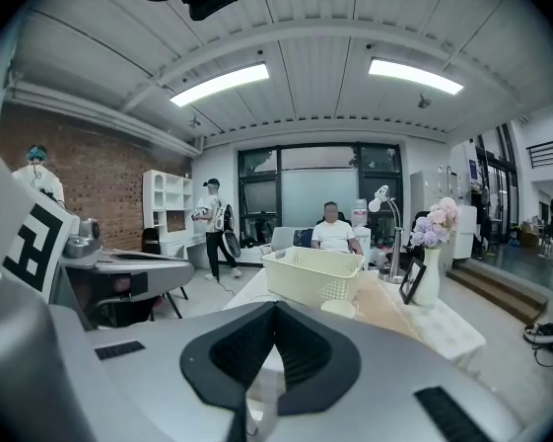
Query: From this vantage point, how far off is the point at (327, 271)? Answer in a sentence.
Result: From the viewpoint of this photo, the point at (327, 271) is 2.1 ft away.
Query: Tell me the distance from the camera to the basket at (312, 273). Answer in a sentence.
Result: As far as I can tell, the basket at (312, 273) is 1.4 ft from the camera.
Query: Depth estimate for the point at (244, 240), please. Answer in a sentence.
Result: The distance from the camera to the point at (244, 240) is 10.8 ft.
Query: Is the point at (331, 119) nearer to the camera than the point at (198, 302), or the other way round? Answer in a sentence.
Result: The point at (198, 302) and the point at (331, 119) differ in depth, and the closer of them is the point at (198, 302).
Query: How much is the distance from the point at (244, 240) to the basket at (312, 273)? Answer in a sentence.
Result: The straight-line distance between the point at (244, 240) and the basket at (312, 273) is 9.8 ft.
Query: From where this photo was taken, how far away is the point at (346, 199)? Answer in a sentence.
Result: Looking through the camera, the point at (346, 199) is about 9.3 ft away.
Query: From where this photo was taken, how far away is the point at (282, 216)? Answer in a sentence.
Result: Measured from the camera, the point at (282, 216) is 10.4 ft away.
